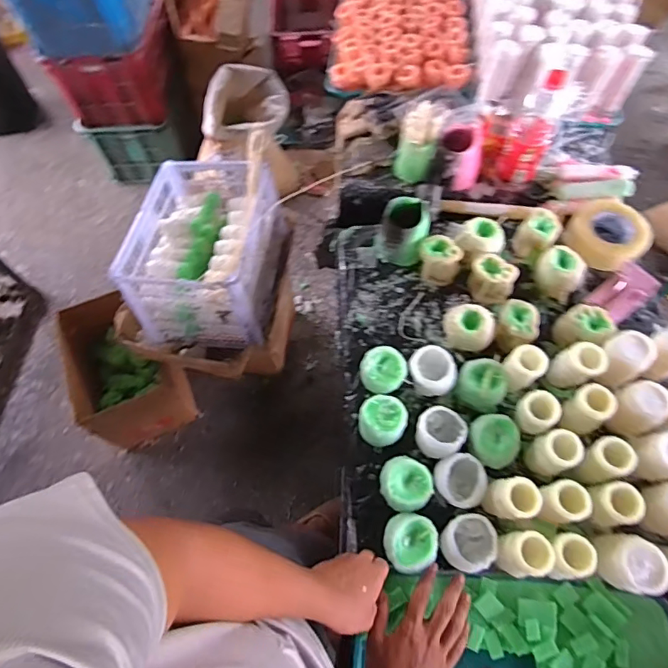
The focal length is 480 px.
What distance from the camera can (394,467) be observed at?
2.395 feet

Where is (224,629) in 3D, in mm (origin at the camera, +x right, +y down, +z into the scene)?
(-97, 260, 435)

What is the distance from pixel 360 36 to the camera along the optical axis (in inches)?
44.82

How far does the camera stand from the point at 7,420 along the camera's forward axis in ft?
4.878

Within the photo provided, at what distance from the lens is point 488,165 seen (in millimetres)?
1003

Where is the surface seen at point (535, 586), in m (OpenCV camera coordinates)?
(0.284, 0.355, 0.709)

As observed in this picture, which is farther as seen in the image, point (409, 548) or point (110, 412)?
point (110, 412)

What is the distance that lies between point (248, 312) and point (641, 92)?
2.084 metres

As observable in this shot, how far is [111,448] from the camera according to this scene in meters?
1.468

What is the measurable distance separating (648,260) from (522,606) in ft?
5.015

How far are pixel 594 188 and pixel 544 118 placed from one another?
0.566ft

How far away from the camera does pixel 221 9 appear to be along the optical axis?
166.0 centimetres

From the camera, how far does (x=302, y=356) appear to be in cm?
152.7

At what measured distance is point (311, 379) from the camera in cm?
151.1

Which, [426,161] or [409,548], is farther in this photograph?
[426,161]

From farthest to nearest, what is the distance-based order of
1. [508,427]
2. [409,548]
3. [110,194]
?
[110,194] → [508,427] → [409,548]

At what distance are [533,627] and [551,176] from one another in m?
0.790

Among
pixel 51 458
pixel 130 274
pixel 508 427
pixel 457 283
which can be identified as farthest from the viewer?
pixel 51 458

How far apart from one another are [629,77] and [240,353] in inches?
40.04

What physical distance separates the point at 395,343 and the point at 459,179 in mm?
378

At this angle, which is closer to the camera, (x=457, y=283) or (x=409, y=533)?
(x=409, y=533)

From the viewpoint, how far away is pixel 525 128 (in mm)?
918

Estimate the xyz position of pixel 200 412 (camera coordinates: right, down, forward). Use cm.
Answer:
(-42.4, 24.6, 152.2)
